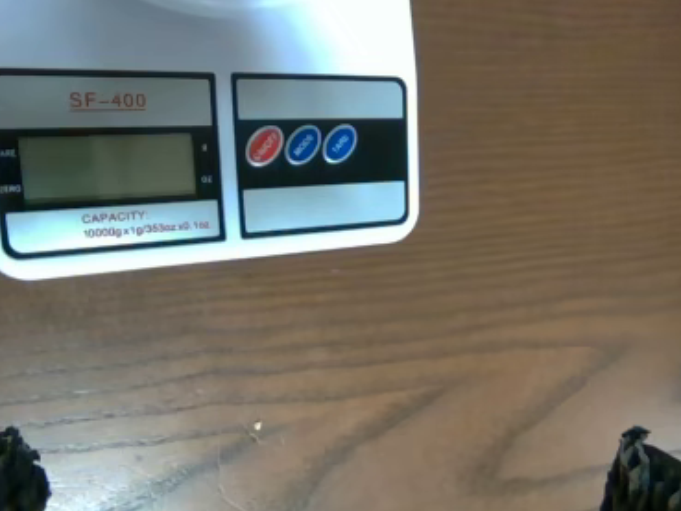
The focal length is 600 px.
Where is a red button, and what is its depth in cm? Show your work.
Location: (264, 144)
Endpoints: (248, 161), (280, 130)
Apparent size = √((280 − 248)² + (161 − 130)²) = 45 px
Actual size ≈ 1.6 cm
Distance from the camera = focal length × actual size / apparent size = 600 × 1.6 / 45 = 21.3 cm
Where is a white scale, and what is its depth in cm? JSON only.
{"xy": [187, 61], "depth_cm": 19.3}
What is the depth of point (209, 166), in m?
0.200
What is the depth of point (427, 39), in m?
0.256
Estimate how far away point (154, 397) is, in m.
0.210
